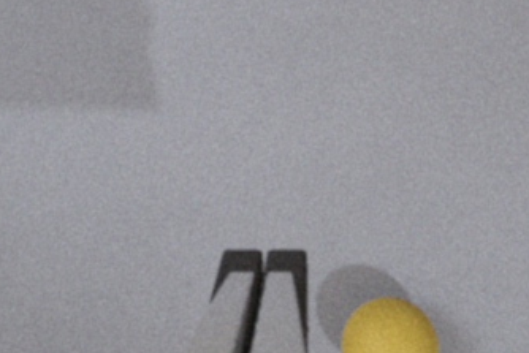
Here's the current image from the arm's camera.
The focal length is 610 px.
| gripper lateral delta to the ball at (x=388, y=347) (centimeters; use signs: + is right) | 3.4 |
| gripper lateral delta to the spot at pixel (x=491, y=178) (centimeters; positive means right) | 8.2 |
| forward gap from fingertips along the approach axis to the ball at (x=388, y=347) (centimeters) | 8.8 |
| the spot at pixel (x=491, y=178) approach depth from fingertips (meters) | 0.145 |
